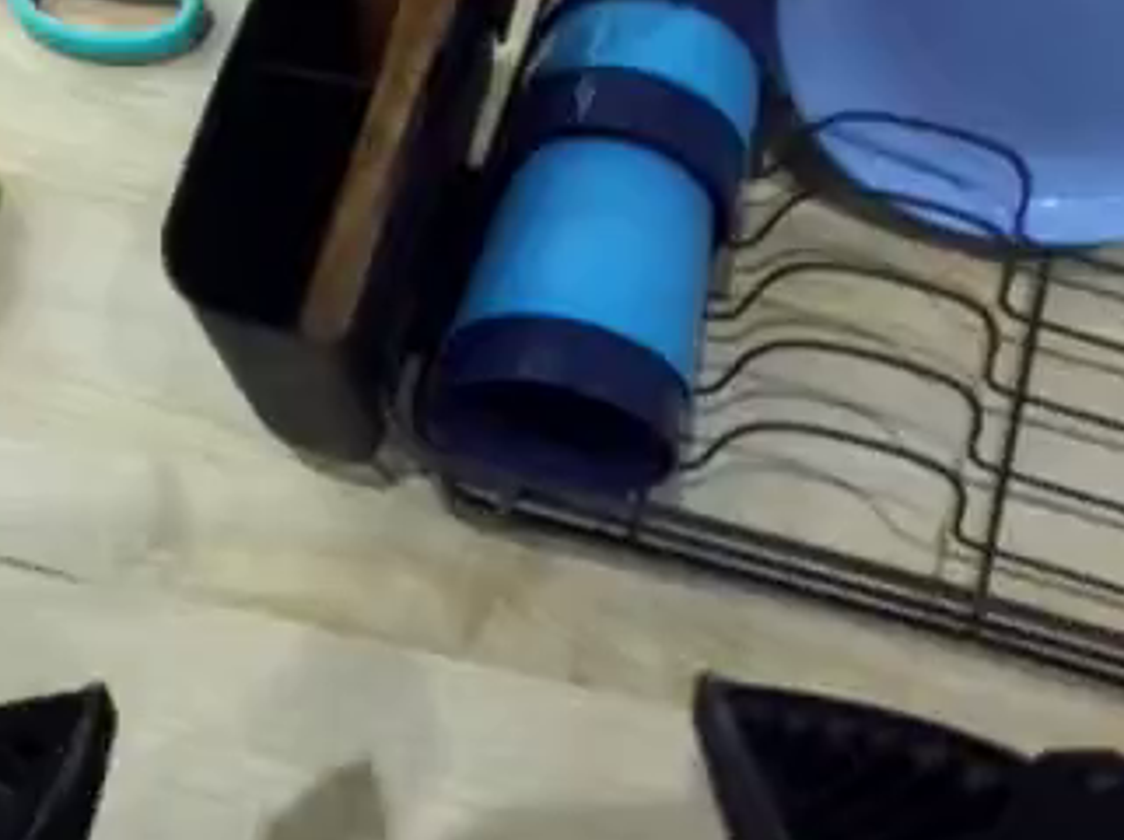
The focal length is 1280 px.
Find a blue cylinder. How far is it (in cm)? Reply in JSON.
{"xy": [569, 348], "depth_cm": 34.0}
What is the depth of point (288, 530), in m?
0.43
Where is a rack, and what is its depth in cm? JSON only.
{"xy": [1115, 460], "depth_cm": 42.8}
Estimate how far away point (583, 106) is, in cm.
36.7
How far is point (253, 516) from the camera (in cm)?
43.2
